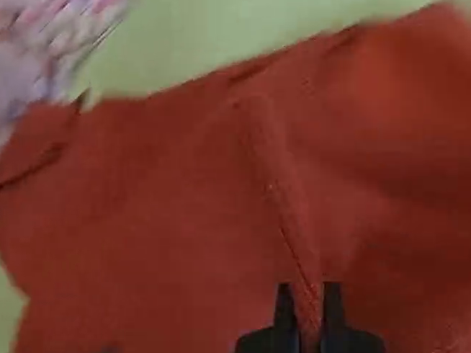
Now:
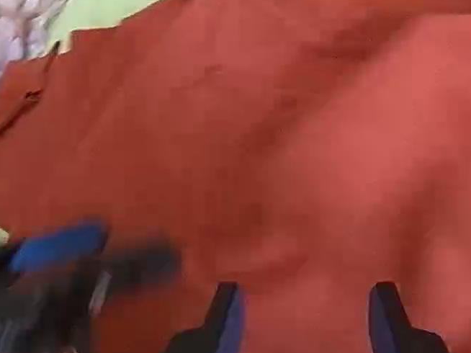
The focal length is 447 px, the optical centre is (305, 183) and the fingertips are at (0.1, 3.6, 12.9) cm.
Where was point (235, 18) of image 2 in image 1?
[277, 122]
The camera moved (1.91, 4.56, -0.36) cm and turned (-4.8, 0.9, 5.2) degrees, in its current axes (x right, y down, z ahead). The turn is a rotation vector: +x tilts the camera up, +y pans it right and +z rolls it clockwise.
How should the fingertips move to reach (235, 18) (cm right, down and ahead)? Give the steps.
In image 1: (277, 122)
Lens distortion: too large to triangulate
Depth by eye ~ 24.8 cm
Right of the camera ~ -4.1 cm
Down from the camera ~ -9.7 cm
Offset = (right, down, depth) - fingertips = (-4.1, -9.7, 24.8) - (0.1, 3.6, 12.9) = (-4.2, -13.3, 11.9) cm
Would closing now pinch that exact spot? no
